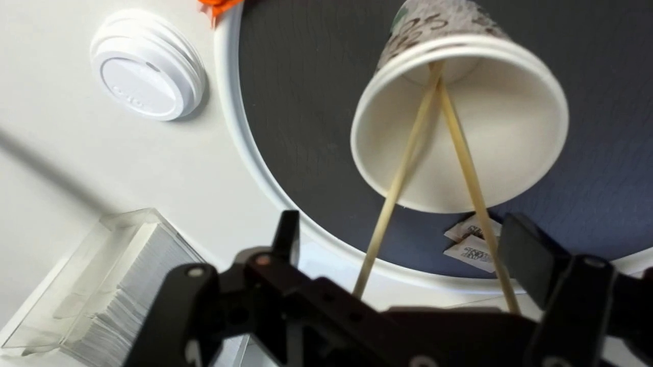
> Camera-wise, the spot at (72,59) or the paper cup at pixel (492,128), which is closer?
the paper cup at pixel (492,128)
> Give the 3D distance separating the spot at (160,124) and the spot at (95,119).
7.2 centimeters
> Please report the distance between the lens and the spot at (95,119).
37.9 centimeters
